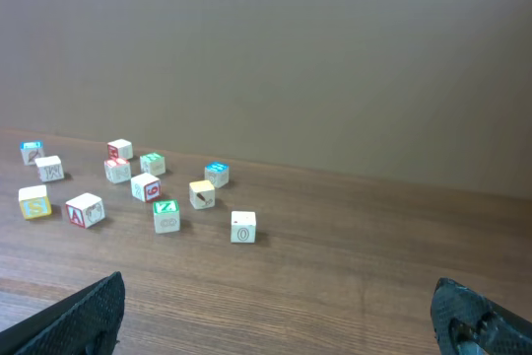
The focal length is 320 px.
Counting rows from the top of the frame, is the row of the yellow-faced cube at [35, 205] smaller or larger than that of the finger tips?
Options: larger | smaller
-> smaller
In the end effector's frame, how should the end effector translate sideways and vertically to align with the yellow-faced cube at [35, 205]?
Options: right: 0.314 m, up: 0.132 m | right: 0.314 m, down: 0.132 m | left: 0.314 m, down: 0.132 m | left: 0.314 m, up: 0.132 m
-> left: 0.314 m, down: 0.132 m
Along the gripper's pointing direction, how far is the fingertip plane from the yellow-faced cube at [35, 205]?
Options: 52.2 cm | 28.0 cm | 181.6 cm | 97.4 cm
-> 28.0 cm
